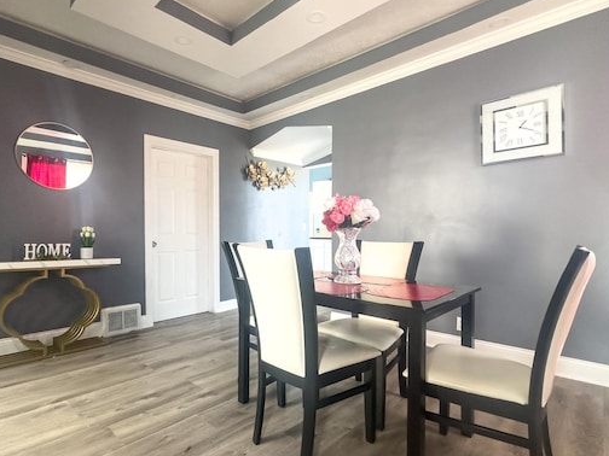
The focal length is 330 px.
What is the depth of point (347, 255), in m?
2.02
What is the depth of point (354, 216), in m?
1.90
